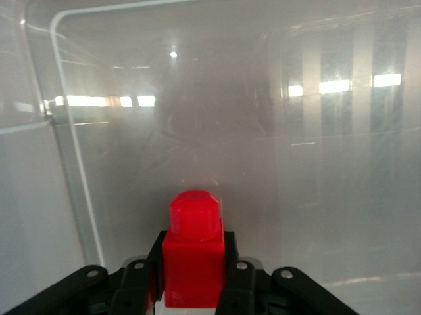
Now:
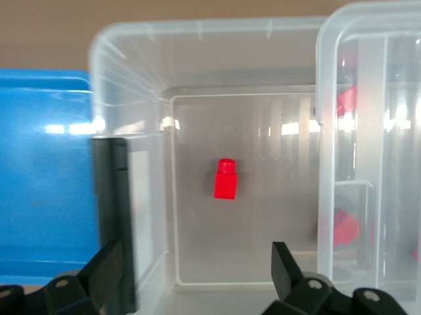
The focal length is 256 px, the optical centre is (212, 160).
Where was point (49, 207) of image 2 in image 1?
out of view
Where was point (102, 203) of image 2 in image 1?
out of view
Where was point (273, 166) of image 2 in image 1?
[342, 186]
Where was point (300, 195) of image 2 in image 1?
[410, 249]
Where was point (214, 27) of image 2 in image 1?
out of view
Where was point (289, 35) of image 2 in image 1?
out of view
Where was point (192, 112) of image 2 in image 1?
[118, 58]
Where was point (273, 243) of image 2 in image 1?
on the gripper
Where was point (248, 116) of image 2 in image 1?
[274, 56]
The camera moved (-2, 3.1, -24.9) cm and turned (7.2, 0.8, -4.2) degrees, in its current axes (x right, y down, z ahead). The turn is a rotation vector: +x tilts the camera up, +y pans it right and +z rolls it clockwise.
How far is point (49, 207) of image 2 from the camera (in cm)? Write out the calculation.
In image 1: out of view, so can't triangulate
Depth by eye: about 41.3 cm
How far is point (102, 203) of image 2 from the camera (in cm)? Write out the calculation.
In image 1: out of view, so can't triangulate
Depth by eye: about 23.2 cm
